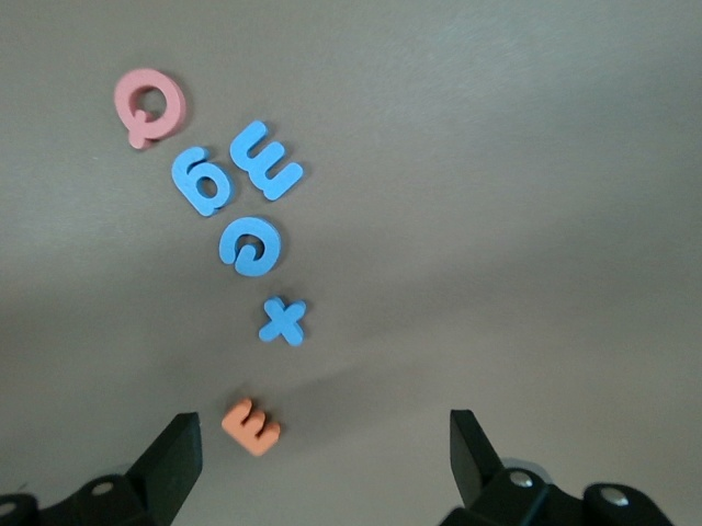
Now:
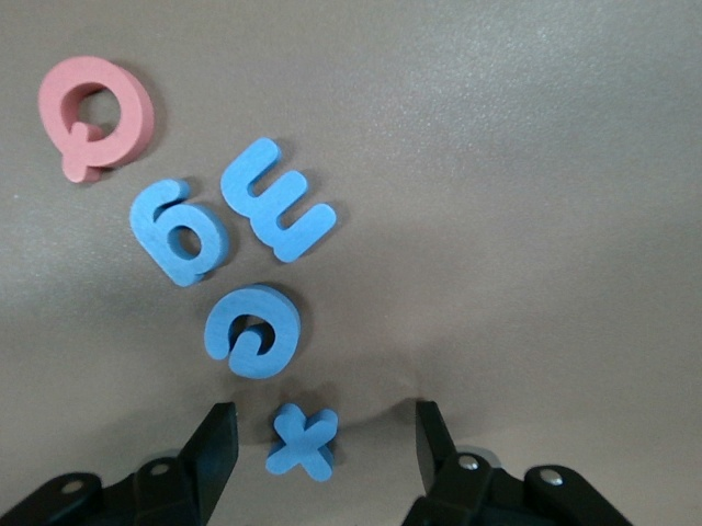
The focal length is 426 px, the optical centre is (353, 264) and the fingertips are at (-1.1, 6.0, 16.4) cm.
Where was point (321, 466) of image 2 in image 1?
[295, 333]
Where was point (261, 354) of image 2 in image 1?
[256, 260]
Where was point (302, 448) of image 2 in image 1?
[282, 323]
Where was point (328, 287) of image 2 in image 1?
[298, 217]
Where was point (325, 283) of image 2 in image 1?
[296, 215]
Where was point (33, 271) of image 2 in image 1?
[105, 208]
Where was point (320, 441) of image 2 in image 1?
[294, 318]
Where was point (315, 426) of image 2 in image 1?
[291, 307]
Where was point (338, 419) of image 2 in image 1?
[306, 304]
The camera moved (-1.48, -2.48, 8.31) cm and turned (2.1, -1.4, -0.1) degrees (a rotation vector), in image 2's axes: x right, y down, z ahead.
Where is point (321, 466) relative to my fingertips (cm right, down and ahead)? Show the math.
In image 1: (295, 333)
Lens distortion: small
With the camera's turn undone = (295, 333) rotated by (-2.1, 1.4, 0.1) degrees = (305, 349)
Disparity in y = 349 - 466 = -117 px
Pixels from centre = 349 - 264 = 85 px
Depth = (focal length * move down - pixels from centre * move ahead) / disparity = (426 * (-2.48) - 85 * 8.31) / (-117) = (-1056.48 - 706.35) / (-117) = -1762.83 / (-117) = 15.1 cm
Right of the camera = (x - centre x) * depth / focal length = (321 - 353) * 15.1 / 426 = -1.1 cm
Down from the camera = (y - centre y) * depth / focal length = (466 - 264) * 15.1 / 426 = 7.2 cm
Offset = (right, down, depth) - fingertips = (-1.1, 7.2, 15.1) - (-1.1, 6.0, 16.4) = (0.0, 1.2, -1.3) cm
Would the fingertips close on that exact spot? maybe
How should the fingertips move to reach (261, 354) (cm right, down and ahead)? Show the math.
In image 1: (256, 260)
Lens distortion: small
With the camera's turn undone = (256, 260) rotated by (-2.1, 1.4, 0.1) degrees = (267, 275)
Disparity in y = 275 - 354 = -79 px
Pixels from centre = 275 - 264 = 11 px
Depth = (focal length * move down - pixels from centre * move ahead) / disparity = (426 * (-2.48) - 11 * 8.31) / (-79) = (-1056.48 - 91.41) / (-79) = -1147.89 / (-79) = 14.5 cm
Right of the camera = (x - centre x) * depth / focal length = (261 - 353) * 14.5 / 426 = -3.1 cm
Down from the camera = (y - centre y) * depth / focal length = (354 - 264) * 14.5 / 426 = 3.1 cm
Offset = (right, down, depth) - fingertips = (-3.1, 3.1, 14.5) - (-1.1, 6.0, 16.4) = (-2.0, -2.9, -1.9) cm
Would the fingertips close on that exact spot? no
